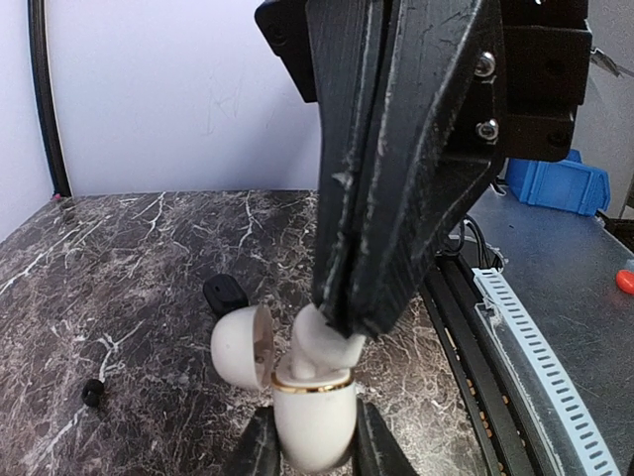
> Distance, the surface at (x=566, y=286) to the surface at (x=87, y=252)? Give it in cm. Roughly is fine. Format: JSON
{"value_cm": 70}
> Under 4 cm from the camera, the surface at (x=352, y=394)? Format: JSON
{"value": false}
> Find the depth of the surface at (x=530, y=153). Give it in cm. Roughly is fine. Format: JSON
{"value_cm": 9}
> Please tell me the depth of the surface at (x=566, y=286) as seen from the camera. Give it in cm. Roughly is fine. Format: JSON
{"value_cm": 38}
